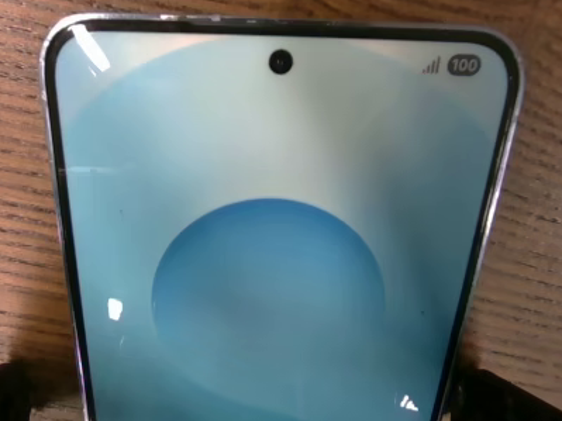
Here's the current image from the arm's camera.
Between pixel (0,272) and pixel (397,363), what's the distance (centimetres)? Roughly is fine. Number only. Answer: 8
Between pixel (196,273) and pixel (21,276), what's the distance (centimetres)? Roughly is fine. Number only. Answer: 3
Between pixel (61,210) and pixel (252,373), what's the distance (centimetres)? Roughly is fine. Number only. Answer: 5
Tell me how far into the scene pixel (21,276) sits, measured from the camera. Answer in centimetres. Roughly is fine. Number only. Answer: 8
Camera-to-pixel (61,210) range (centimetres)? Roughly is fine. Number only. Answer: 8
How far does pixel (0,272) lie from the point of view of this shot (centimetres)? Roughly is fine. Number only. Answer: 8
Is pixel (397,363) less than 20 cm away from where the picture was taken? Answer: yes
